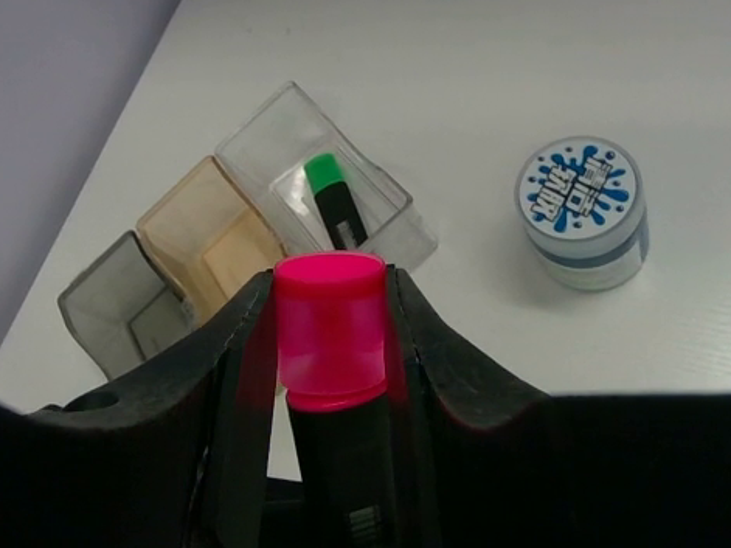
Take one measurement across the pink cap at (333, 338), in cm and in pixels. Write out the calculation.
Actual span ≈ 3.7 cm
Endpoints: (327, 253), (338, 408)
Span in the image = √((338 − 327)² + (408 − 253)²) = 155 px
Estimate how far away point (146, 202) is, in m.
0.57
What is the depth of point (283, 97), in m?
0.46
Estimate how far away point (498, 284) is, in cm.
38.4
